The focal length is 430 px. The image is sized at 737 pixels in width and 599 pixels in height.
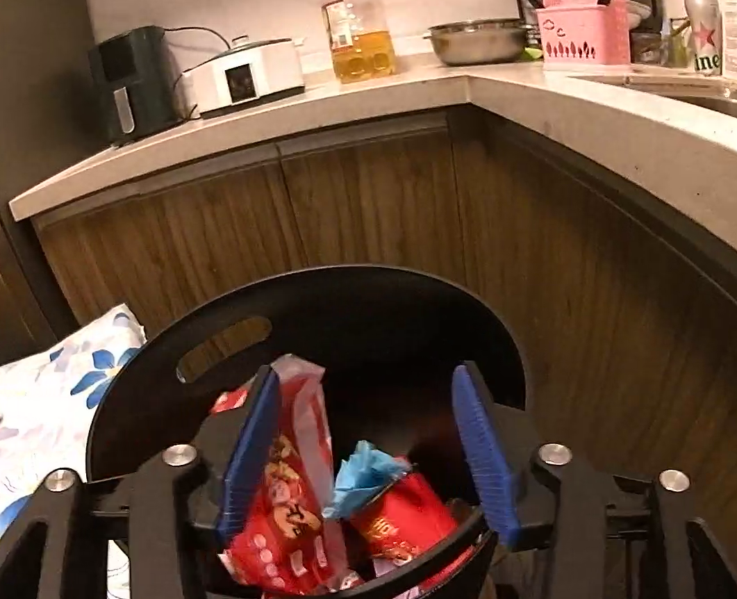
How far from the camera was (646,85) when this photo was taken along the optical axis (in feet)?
1.557

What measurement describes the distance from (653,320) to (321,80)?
38.95 inches

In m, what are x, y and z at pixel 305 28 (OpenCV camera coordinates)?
(-0.176, -0.756, 0.999)

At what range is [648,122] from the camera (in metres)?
0.191

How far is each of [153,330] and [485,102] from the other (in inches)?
31.71

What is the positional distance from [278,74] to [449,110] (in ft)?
1.412

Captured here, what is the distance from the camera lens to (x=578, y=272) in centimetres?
41.5

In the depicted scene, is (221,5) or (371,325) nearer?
(371,325)

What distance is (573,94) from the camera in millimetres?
292

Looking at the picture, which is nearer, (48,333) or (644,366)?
(644,366)

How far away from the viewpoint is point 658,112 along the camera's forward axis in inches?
8.08

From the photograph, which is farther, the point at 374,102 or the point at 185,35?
the point at 185,35

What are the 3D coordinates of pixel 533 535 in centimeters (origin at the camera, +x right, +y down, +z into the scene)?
(2.9, 4.3, 6.4)

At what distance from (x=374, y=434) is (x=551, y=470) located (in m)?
0.264

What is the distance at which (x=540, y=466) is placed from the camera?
74 millimetres

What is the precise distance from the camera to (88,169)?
649 millimetres

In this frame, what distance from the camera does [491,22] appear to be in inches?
31.90

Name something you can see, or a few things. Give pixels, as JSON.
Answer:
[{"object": "glossy red snack packet", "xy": [296, 503]}, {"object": "blue glove", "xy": [366, 472]}]
